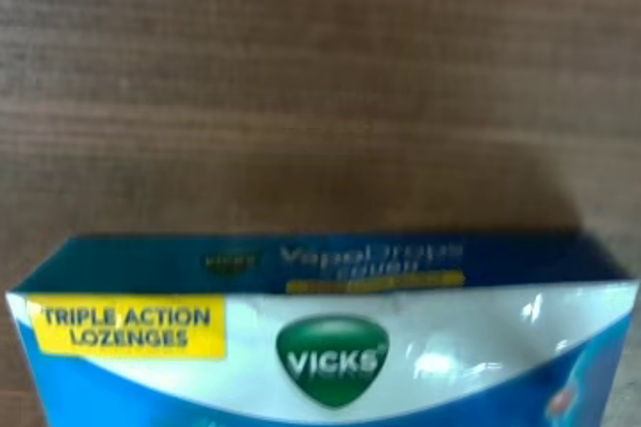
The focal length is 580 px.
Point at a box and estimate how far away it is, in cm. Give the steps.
Pixel: (324, 394)
Edges: (46, 414), (602, 409)
Size in the image = sqrt((602 - 46)^2 + (414 - 409)^2) = 556 px
Real size ≈ 10.5 cm
Depth = focal length * real size / size in the image = 580 * 10.5 / 556 = 11.0 cm
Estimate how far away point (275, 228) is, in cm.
12.1
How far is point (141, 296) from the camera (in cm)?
9.5
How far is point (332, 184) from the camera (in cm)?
11.8
